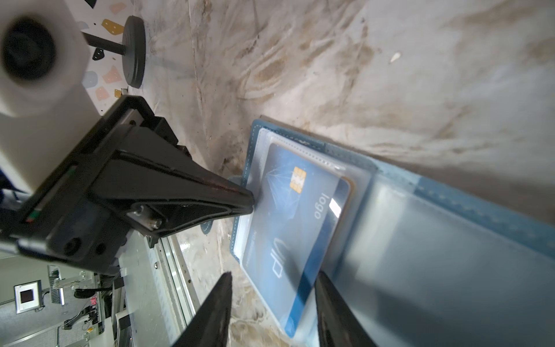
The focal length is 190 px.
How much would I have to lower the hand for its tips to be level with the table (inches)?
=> around 1.0 inches
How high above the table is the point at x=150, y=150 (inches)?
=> around 2.4 inches
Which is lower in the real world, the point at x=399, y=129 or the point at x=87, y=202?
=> the point at x=399, y=129
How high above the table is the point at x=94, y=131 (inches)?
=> around 3.3 inches
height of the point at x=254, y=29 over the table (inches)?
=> around 0.0 inches
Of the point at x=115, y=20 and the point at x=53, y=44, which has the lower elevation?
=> the point at x=115, y=20
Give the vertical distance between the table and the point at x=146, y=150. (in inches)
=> around 2.5 inches
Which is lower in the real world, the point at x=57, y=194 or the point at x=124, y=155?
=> the point at x=124, y=155
